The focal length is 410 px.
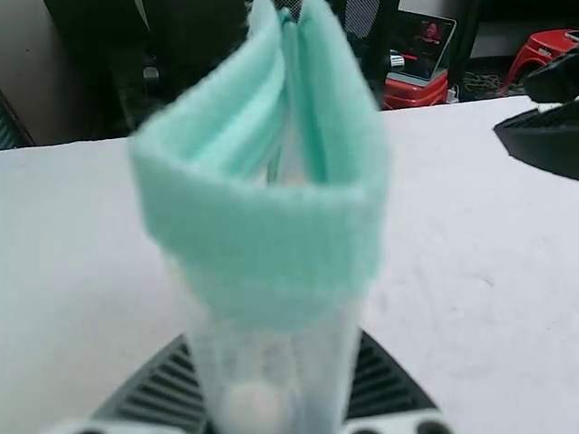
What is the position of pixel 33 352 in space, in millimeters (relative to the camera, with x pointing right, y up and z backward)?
(-166, -88, -270)

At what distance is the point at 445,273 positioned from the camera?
31.4 cm

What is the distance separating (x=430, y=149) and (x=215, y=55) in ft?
1.26

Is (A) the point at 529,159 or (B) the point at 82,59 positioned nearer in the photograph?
(A) the point at 529,159

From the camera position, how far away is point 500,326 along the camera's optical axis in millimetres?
277

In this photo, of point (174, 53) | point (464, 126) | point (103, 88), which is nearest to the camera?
point (464, 126)

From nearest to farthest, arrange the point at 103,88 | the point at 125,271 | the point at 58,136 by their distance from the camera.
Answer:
1. the point at 125,271
2. the point at 58,136
3. the point at 103,88

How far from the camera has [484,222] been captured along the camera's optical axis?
35.5 centimetres

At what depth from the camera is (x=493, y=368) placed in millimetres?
255

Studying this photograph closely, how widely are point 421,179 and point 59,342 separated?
1.092 ft

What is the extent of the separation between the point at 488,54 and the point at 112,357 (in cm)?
175.5

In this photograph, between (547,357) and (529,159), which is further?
(547,357)

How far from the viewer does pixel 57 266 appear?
1.071 feet

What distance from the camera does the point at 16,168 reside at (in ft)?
1.39

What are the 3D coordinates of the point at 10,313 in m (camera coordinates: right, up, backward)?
(-0.197, -0.068, -0.293)

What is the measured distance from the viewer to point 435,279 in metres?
0.31

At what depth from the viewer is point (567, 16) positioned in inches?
62.13

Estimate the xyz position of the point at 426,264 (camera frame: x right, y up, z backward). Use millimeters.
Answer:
(106, -37, -322)

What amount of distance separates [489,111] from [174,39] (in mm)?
450

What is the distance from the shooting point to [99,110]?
1.04 metres

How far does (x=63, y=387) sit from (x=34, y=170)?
258mm

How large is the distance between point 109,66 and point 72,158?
678mm

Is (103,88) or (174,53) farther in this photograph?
(103,88)
